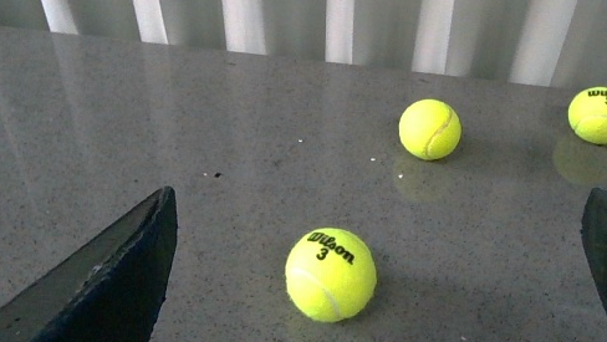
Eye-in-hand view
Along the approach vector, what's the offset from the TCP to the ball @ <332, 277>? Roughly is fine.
6 in

